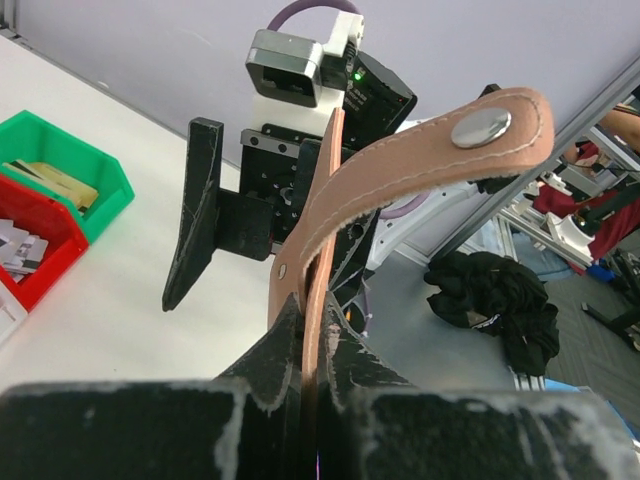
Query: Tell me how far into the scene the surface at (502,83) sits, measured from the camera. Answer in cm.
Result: Around 75.2 centimeters.
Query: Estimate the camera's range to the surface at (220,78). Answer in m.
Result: About 0.845 meters from the camera.
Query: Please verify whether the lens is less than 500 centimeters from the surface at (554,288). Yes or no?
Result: Yes
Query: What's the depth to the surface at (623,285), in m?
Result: 3.891 meters from the camera.
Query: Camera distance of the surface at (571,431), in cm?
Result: I'd estimate 3.3 centimeters.
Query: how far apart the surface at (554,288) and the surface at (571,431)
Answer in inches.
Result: About 142.7 inches.
